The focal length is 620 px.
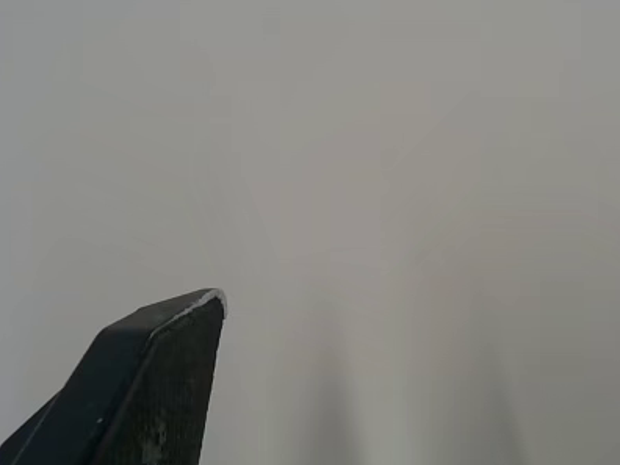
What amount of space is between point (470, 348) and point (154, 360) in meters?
0.091

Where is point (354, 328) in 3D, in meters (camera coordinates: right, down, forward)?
(0.011, 0.023, 0.152)

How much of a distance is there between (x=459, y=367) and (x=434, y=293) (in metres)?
0.020

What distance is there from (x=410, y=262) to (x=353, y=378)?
0.033m

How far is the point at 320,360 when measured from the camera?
0.490 feet

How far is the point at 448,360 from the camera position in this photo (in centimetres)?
14.3

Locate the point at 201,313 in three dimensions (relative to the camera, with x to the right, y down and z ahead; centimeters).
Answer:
(-1.5, 1.2, 9.1)

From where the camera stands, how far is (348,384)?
0.145 m

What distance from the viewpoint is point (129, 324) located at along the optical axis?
7.9cm

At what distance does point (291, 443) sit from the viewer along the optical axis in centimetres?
14.0

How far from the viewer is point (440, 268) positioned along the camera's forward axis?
0.155 meters

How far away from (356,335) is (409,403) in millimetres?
21

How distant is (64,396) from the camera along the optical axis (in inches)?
2.62

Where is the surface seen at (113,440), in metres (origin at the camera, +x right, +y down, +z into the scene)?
(-0.019, 0.020, 0.063)

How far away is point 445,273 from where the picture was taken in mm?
155

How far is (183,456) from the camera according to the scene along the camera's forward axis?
82 mm
